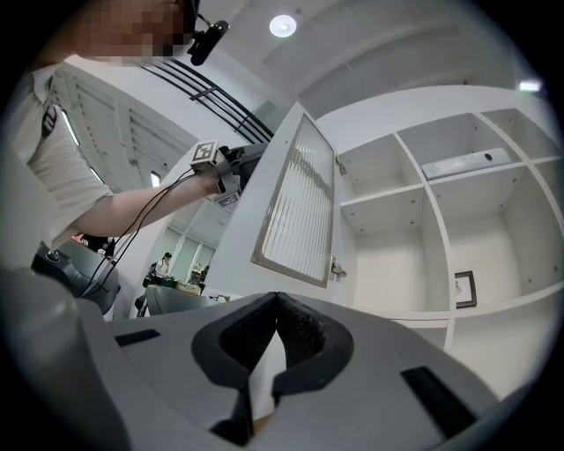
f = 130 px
The depth at the cabinet at (388,264) is 41 cm.
Along the camera's viewing axis, pixel (371,293) is 40 cm out.
A straight line from pixel (345,273) to the cabinet at (388,264) would be 22 cm long.
Pixel (172,155) lies at a distance from pixel (371,293) of about 274 cm.
The vector from pixel (257,221) to pixel (395,306) has a length of 52 cm.
Seen from the camera, of pixel (300,144) and pixel (172,155) the further one is pixel (172,155).
Between pixel (345,273) and pixel (233,168), the nearer to the camera turns out to be pixel (233,168).
In the depth comparison of pixel (257,221) and pixel (395,306), the closer one is pixel (257,221).
